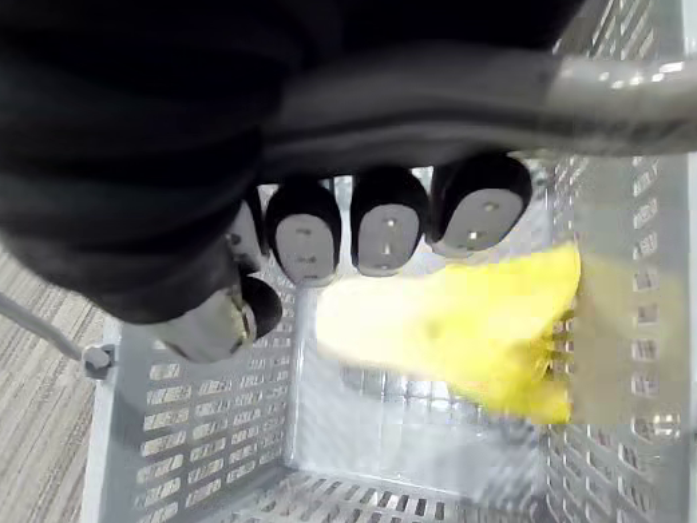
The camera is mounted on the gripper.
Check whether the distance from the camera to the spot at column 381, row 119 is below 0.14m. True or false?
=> true
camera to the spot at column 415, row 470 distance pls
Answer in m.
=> 0.321m
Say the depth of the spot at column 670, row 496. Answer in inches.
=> 4.7in
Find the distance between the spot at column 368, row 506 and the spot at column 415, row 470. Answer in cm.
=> 6.5cm
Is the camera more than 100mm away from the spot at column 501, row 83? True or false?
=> false
